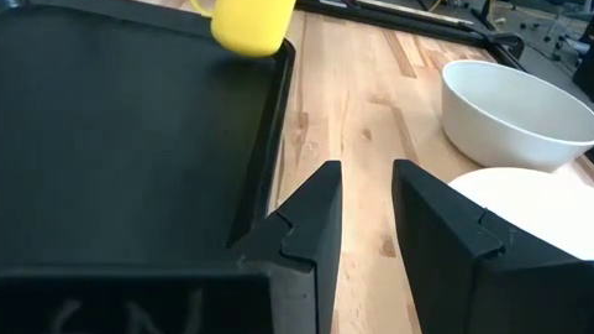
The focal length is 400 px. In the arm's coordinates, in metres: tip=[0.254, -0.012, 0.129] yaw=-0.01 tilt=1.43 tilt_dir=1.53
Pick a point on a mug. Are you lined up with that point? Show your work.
Mug: at (247, 6)
Where the gripper would land if it went straight down: below the picture
Error right in the picture ≈ -0.097 m
Error up in the picture ≈ 0.338 m
Picture right, in the arm's axes = (cos(yaw), sin(yaw)) = (cos(-0.01), sin(-0.01)) = (1.000, -0.010)
Picture up, in the arm's axes = (-sin(yaw), cos(yaw)) = (0.010, 1.000)
Move = error right × picture right + error up × picture up = -0.097 × (1.000, -0.010) + 0.338 × (0.010, 1.000) = (-0.094, 0.339) m
Target = tip + move = (0.254, -0.012) + (-0.094, 0.339) = (0.160, 0.327) m
Length of the move = √((-0.094)² + 0.339²) = 0.352 m
Lined up (within 0.02 m)? 0.352 ≥ 0.02, so no
